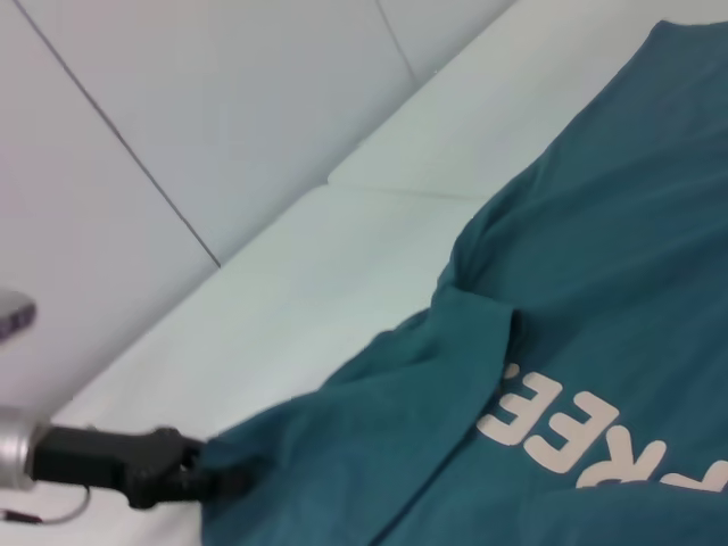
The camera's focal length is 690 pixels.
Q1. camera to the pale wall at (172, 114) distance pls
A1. 32.9 inches

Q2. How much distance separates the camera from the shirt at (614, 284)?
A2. 18.2 inches

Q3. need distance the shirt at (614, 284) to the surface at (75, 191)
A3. 23.9 inches

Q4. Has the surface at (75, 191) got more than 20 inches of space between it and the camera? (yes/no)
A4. Yes

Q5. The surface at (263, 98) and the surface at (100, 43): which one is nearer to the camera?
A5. The surface at (100, 43)

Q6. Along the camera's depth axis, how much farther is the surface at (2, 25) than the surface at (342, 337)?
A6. 4.5 inches

